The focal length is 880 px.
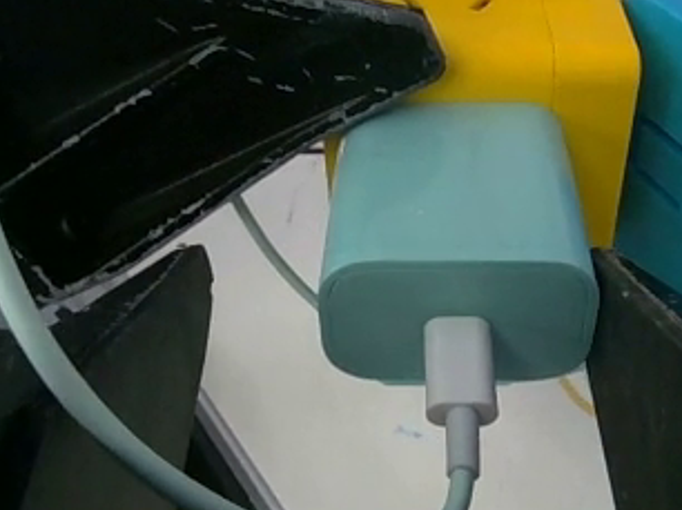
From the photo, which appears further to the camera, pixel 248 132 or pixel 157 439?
pixel 248 132

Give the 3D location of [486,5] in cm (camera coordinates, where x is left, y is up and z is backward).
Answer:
(-2.8, 4.7, -16.2)

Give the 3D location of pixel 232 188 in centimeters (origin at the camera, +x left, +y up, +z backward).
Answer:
(1.9, 1.2, -15.7)

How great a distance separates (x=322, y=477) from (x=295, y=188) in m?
0.154

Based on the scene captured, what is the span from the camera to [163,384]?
12.5 cm

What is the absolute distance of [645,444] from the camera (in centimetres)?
11.0

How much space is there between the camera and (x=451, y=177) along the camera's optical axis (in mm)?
140

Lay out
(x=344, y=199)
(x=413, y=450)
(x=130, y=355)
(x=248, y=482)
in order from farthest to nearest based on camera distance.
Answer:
(x=248, y=482), (x=413, y=450), (x=344, y=199), (x=130, y=355)

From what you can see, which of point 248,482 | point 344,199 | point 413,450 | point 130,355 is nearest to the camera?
point 130,355

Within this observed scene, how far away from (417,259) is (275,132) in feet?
0.130

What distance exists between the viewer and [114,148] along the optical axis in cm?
15.0

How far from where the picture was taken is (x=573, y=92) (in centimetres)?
15.1

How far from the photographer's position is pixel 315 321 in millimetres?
462

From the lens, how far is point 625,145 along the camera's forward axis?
15.7 centimetres

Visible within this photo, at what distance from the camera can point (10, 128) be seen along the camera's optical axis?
0.146 m

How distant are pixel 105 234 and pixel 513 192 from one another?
72 mm

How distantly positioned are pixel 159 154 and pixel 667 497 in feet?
0.318

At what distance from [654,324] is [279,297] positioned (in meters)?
0.387

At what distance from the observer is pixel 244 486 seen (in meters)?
0.477

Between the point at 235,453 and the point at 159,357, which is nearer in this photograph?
the point at 159,357

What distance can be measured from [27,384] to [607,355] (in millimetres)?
79

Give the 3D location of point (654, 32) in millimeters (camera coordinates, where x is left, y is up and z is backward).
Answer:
(-59, 42, -158)

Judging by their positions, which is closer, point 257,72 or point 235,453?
point 257,72
